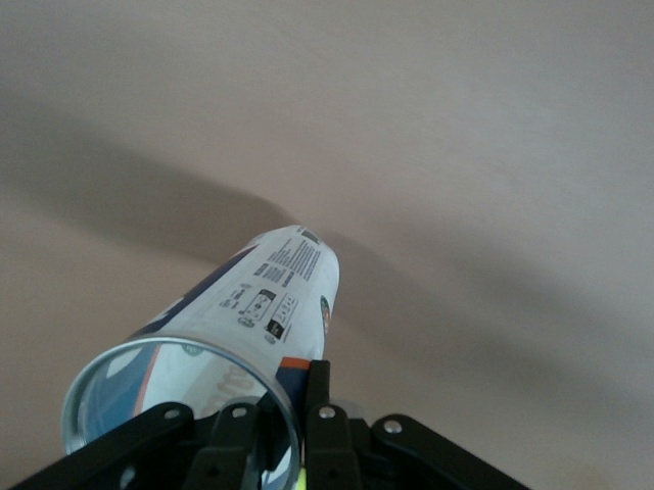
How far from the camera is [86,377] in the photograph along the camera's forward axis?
5.30 inches

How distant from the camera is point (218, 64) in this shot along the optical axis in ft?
1.013

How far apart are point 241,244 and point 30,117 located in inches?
7.64

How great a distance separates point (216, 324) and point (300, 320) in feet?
0.133

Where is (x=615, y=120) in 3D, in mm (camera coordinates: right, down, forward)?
(252, -114, 347)

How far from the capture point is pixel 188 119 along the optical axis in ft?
1.057

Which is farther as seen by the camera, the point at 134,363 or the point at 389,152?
the point at 389,152

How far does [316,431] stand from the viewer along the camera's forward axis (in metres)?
0.109

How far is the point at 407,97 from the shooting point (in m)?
0.328

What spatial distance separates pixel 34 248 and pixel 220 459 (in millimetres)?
358

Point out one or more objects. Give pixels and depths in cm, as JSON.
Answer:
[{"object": "tennis can", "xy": [268, 296], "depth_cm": 16.6}, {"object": "brown table", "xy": [491, 154], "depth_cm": 35.1}]

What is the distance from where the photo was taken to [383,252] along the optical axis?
0.379 metres

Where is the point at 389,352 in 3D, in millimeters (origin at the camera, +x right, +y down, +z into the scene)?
(64, 110, 423)

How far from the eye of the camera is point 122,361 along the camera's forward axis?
0.159 m

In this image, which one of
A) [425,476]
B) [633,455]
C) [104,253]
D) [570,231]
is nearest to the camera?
[425,476]

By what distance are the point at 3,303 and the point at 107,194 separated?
15.5cm

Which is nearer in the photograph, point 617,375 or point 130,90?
point 130,90

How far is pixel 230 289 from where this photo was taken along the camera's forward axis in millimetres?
163
